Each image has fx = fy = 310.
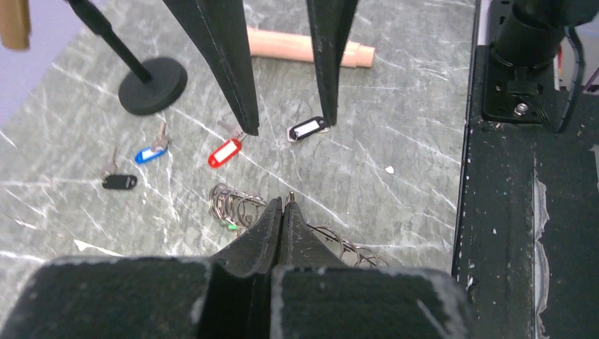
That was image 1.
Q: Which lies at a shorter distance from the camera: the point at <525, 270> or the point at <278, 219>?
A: point at <278, 219>
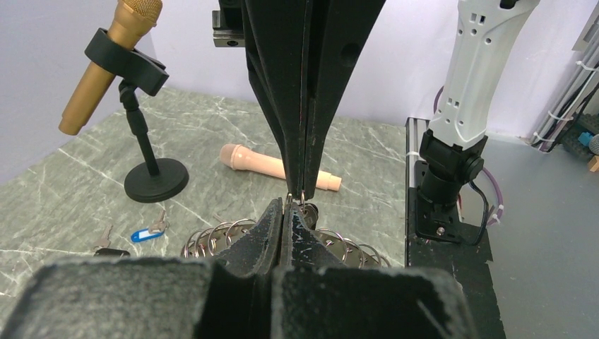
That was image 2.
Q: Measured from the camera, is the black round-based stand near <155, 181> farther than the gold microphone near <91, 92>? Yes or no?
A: yes
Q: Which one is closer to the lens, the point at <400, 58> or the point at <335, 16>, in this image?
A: point at <335, 16>
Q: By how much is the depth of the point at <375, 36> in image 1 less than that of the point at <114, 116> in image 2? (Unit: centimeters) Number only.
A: 29.7
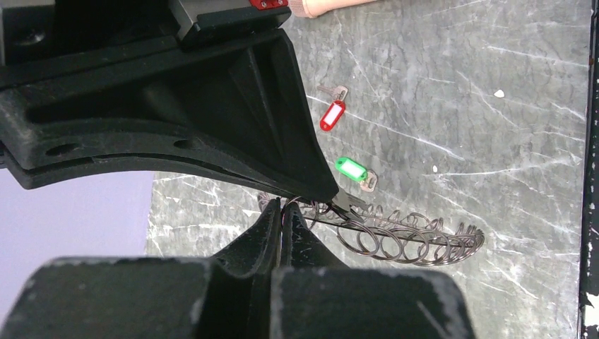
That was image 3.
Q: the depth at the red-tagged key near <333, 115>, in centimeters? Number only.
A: 44.4
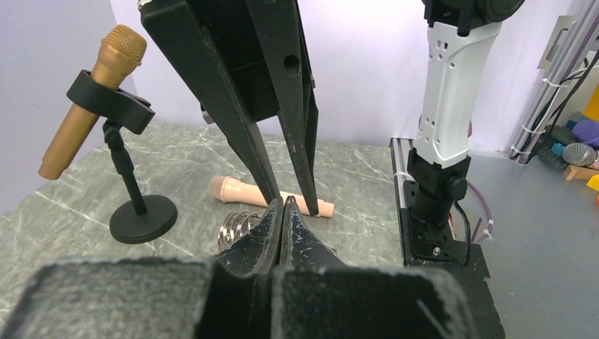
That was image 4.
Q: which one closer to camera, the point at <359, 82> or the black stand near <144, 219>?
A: black stand near <144, 219>
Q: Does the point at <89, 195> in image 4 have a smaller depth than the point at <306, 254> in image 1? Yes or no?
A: no
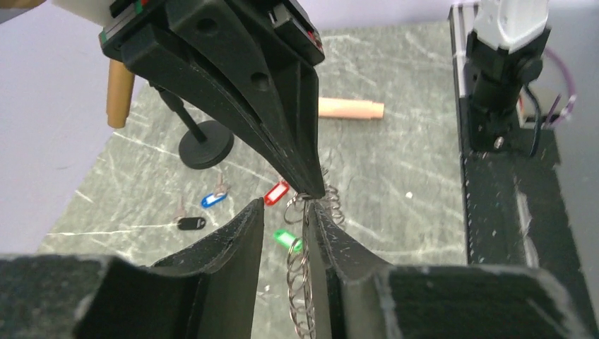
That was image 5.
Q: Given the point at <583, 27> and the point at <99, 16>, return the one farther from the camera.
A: point at <583, 27>
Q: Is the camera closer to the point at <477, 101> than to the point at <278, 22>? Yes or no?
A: no
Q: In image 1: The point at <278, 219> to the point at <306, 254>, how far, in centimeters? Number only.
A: 3.4
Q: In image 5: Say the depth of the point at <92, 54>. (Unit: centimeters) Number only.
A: 63.3
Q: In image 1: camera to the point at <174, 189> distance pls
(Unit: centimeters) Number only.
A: 38.9
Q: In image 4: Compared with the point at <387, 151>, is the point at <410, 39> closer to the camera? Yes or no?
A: yes
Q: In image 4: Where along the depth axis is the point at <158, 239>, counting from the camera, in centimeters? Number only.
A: 50.8
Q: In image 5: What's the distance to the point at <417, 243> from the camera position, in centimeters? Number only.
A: 41.3
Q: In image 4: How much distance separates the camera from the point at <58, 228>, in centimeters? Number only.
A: 52.2
